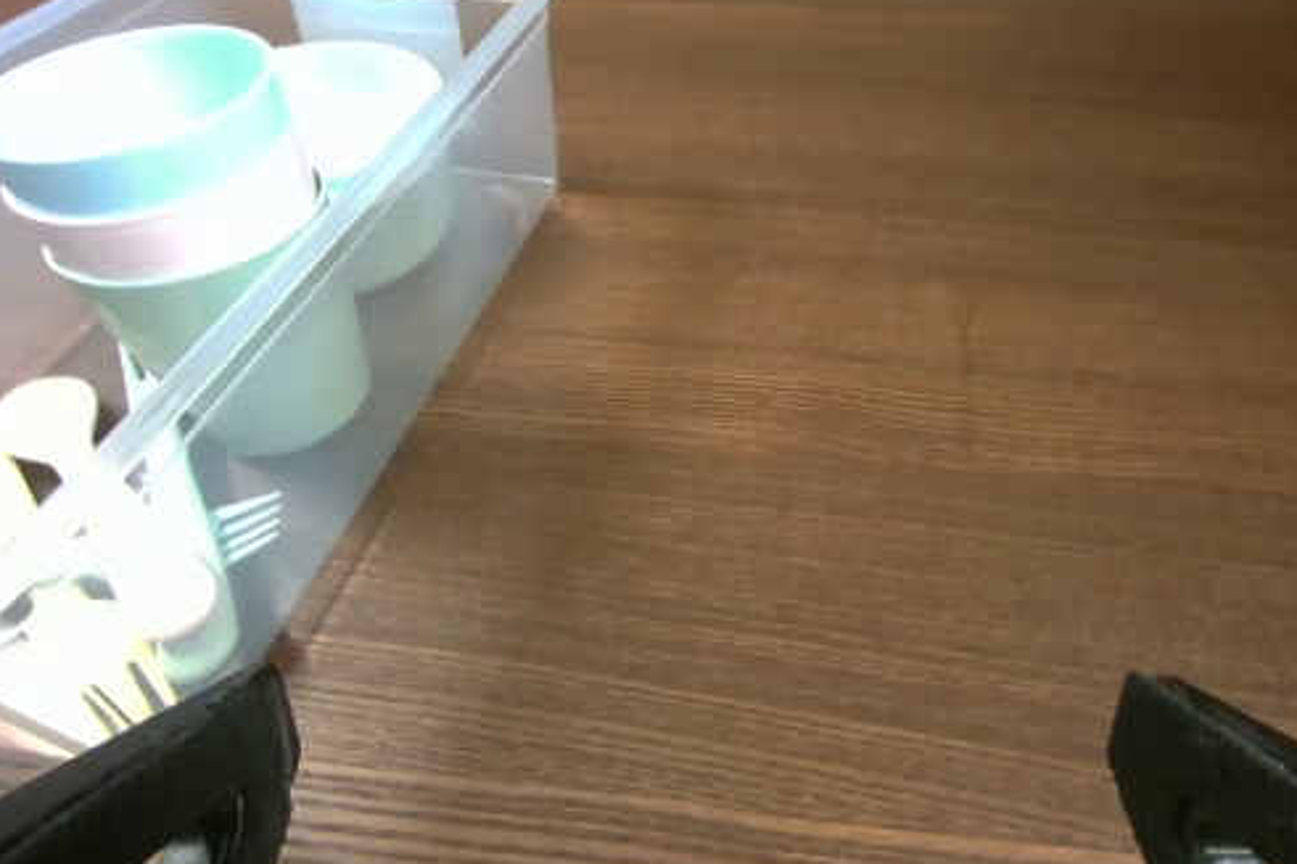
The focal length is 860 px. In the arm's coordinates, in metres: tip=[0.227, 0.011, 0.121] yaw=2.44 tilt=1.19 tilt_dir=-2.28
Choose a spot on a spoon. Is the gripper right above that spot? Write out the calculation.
Spoon: pixel (43, 413)
Going straight down, the gripper lands: below the image
Error right in the image ≈ -0.239 m
Error up in the image ≈ 0.159 m
Image right, in the arm's axes = (cos(yaw), sin(yaw)) = (cos(2.44), sin(2.44)) = (-0.764, 0.645)
Image up, in the arm's axes = (-sin(yaw), cos(yaw)) = (-0.645, -0.764)
Move = error right × image right + error up × image up = -0.239 × (-0.764, 0.645) + 0.159 × (-0.645, -0.764) = (0.080, -0.276) m
New position = tip + move = (0.227, 0.011) + (0.080, -0.276) = (0.307, -0.265) m
Length of the move = √(0.080² + (-0.276)²) = 0.287 m
Lined up (within 0.02 m)? 0.287 ≥ 0.02, so no
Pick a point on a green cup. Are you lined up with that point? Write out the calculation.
Green cup: pixel (291, 400)
Going straight down, the gripper lands: below the image
Error right in the image ≈ -0.115 m
Error up in the image ≈ 0.115 m
Image right, in the arm's axes = (cos(yaw), sin(yaw)) = (cos(2.44), sin(2.44)) = (-0.764, 0.645)
Image up, in the arm's axes = (-sin(yaw), cos(yaw)) = (-0.645, -0.764)
Move = error right × image right + error up × image up = -0.115 × (-0.764, 0.645) + 0.115 × (-0.645, -0.764) = (0.014, -0.162) m
New position = tip + move = (0.227, 0.011) + (0.014, -0.162) = (0.241, -0.151) m
Length of the move = √(0.014² + (-0.162)²) = 0.163 m
Lined up (within 0.02 m)? 0.163 ≥ 0.02, so no
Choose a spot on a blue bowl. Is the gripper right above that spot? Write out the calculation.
Blue bowl: pixel (51, 125)
Going straight down, the gripper lands: below the image
Error right in the image ≈ -0.187 m
Error up in the image ≈ 0.175 m
Image right, in the arm's axes = (cos(yaw), sin(yaw)) = (cos(2.44), sin(2.44)) = (-0.764, 0.645)
Image up, in the arm's axes = (-sin(yaw), cos(yaw)) = (-0.645, -0.764)
Move = error right × image right + error up × image up = -0.187 × (-0.764, 0.645) + 0.175 × (-0.645, -0.764) = (0.030, -0.254) m
New position = tip + move = (0.227, 0.011) + (0.030, -0.254) = (0.257, -0.243) m
Length of the move = √(0.030² + (-0.254)²) = 0.256 m
Lined up (within 0.02 m)? 0.256 ≥ 0.02, so no
